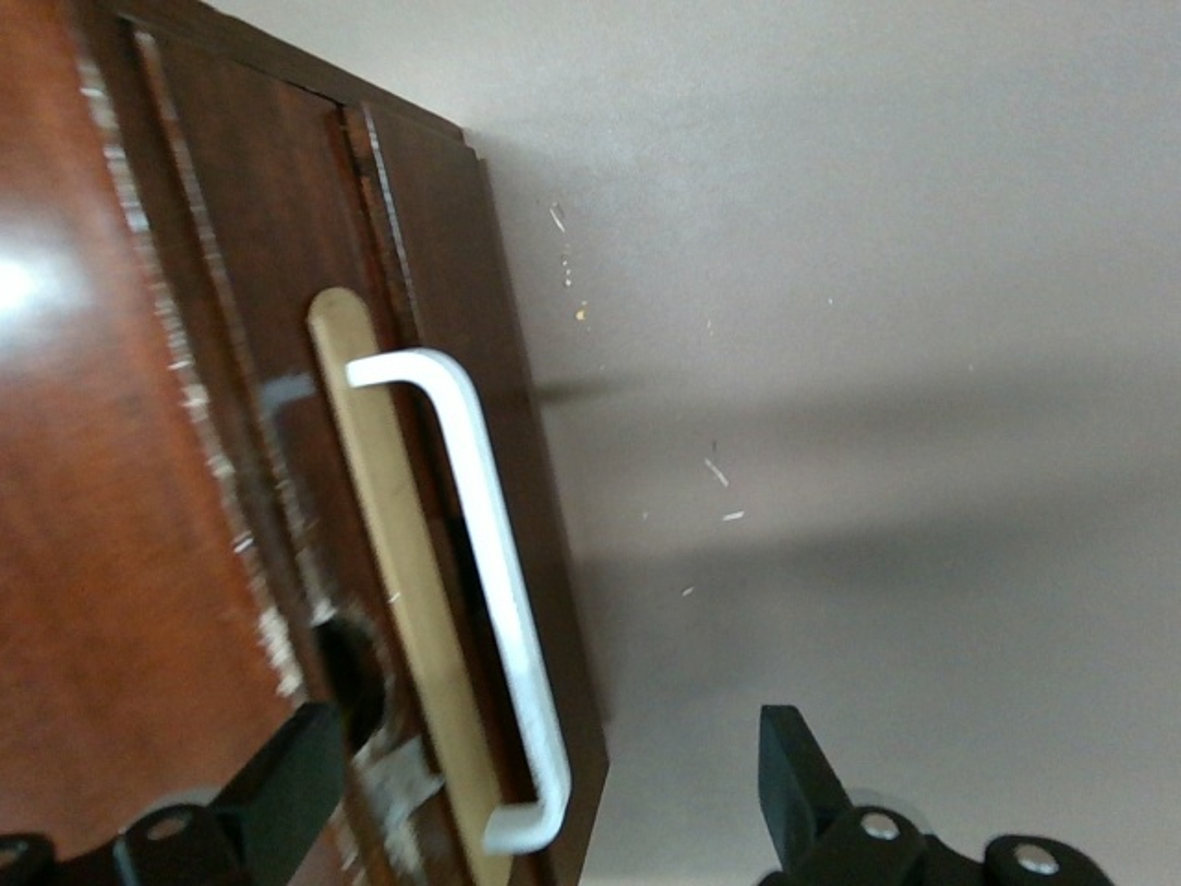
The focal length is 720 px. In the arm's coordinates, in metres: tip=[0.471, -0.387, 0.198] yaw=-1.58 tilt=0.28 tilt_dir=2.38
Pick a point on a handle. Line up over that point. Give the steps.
Handle: pixel (484, 573)
Going straight down, the gripper lands at: (652, 460)
Error right in the picture ≈ -0.030 m
Error up in the picture ≈ 0.014 m (measured parallel to the ground, though from here the point appears below the landing spot)
Picture right, in the arm's axes = (cos(yaw), sin(yaw)) = (cos(-1.58), sin(-1.58)) = (-0.009, -1.000)
Picture up, in the arm's axes = (-sin(yaw), cos(yaw)) = (1.000, -0.009)
Move = error right × picture right + error up × picture up = -0.030 × (-0.009, -1.000) + 0.014 × (1.000, -0.009) = (0.014, 0.030) m
New position = tip + move = (0.471, -0.387) + (0.014, 0.030) = (0.485, -0.357) m
Length of the move = √(0.014² + 0.030²) = 0.033 m
Already lined up (within 0.02 m)? 0.033 ≥ 0.02, so no
